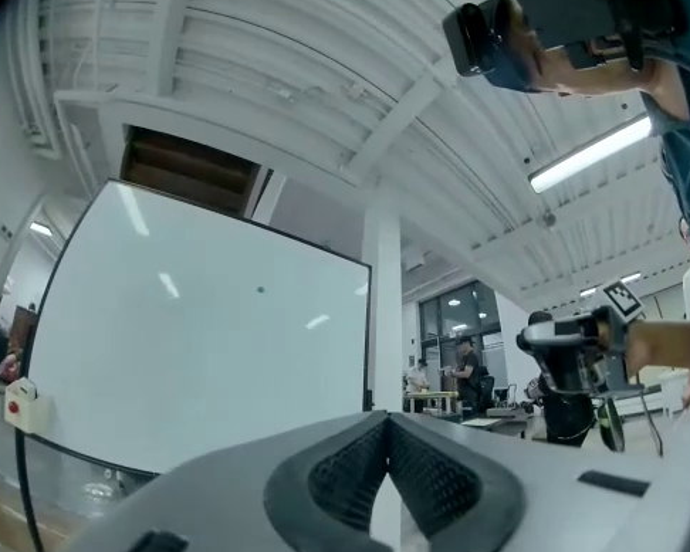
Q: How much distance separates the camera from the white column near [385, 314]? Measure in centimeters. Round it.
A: 130cm, roughly.
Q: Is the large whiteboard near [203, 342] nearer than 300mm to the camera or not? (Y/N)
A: N
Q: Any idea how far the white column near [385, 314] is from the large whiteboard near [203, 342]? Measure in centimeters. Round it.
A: Straight line: 99cm.
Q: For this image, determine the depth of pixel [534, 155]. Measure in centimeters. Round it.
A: 129cm or so.
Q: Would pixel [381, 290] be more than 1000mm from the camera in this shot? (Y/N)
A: Y
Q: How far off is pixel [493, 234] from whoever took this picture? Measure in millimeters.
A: Approximately 2216mm.
